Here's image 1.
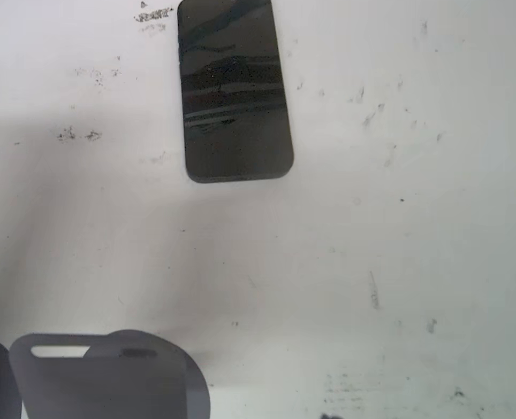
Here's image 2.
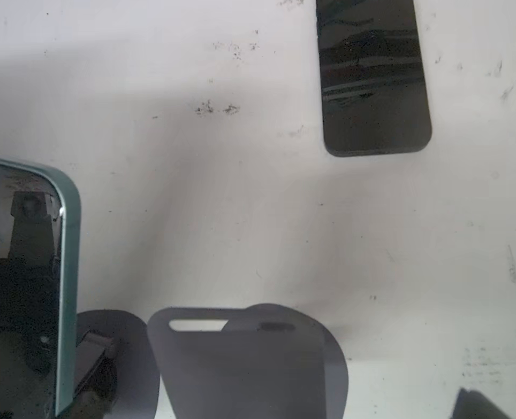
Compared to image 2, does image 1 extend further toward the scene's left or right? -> Right
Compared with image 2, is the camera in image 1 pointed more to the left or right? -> Right
